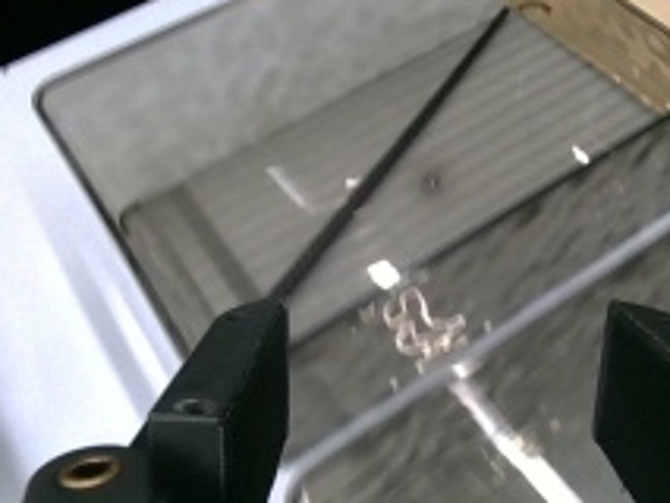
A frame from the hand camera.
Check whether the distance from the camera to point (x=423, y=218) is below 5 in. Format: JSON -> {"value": false}
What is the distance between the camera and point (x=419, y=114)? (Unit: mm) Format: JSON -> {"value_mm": 340}
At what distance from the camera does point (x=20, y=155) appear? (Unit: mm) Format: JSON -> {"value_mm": 363}
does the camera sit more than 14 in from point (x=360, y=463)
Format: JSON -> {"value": false}
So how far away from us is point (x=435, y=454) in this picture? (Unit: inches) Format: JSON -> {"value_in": 8.5}
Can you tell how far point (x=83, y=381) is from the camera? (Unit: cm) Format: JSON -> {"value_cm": 28.1}
